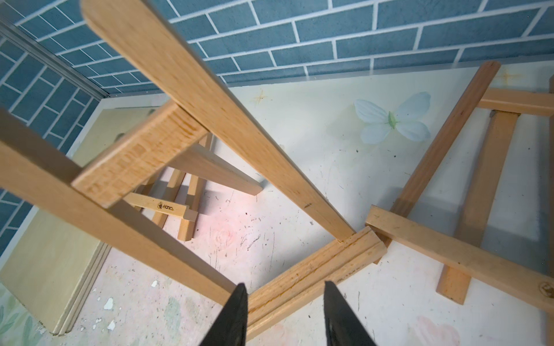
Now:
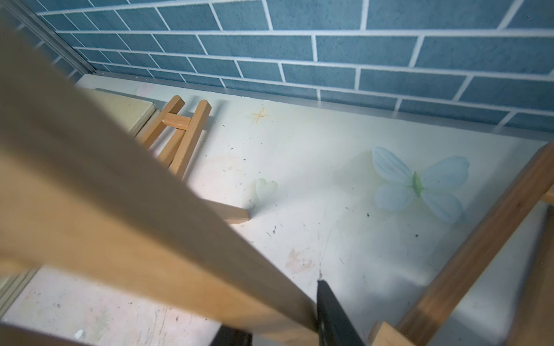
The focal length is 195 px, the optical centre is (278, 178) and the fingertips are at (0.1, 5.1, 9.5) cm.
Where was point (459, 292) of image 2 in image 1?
[425, 180]
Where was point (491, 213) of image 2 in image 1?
[443, 124]
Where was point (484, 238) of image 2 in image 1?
[439, 141]
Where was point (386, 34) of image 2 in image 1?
[349, 8]
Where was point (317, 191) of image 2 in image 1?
[315, 144]
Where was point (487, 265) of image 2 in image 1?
[442, 159]
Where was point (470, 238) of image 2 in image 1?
[430, 144]
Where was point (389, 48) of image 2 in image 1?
[354, 18]
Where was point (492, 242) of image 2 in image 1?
[444, 143]
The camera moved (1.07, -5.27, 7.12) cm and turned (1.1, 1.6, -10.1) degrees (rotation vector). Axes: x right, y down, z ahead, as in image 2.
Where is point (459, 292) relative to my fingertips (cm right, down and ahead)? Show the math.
In image 1: (425, 180)
Lens distortion: small, but non-square pixels can throw off triangulation
Depth: about 16.5 cm
Right of the camera: about 15.4 cm
Down from the camera: about 9.1 cm
Offset = (right, down, depth) - fingertips = (15.4, 9.1, 16.5) - (0.1, 5.1, 9.5) = (15.3, 4.0, 7.0) cm
Between the fingers? no
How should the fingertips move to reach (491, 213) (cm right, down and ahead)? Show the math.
In image 1: (443, 124)
Lens distortion: small, but non-square pixels can throw off triangulation
Depth: about 18.2 cm
Right of the camera: about 20.0 cm
Down from the camera: about 3.1 cm
Offset = (right, down, depth) - fingertips = (20.0, 3.1, 18.2) - (0.1, 5.1, 9.5) = (19.9, -2.0, 8.7) cm
Between the fingers? no
